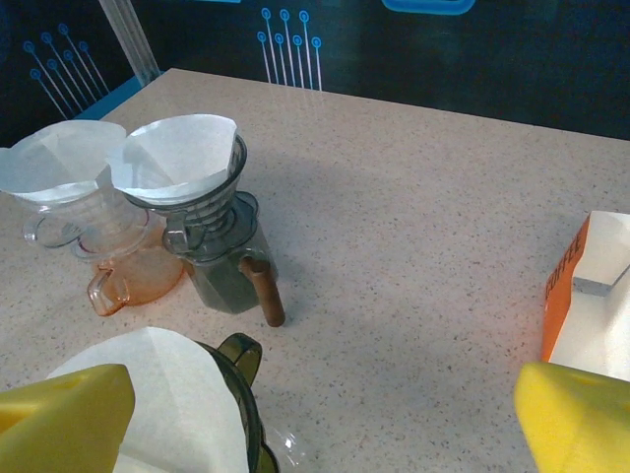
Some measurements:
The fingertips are 26.6 cm off the countertop.
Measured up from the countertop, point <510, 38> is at 11.8 cm.
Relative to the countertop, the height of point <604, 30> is 13.4 cm.
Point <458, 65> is 7.4 cm above the countertop.
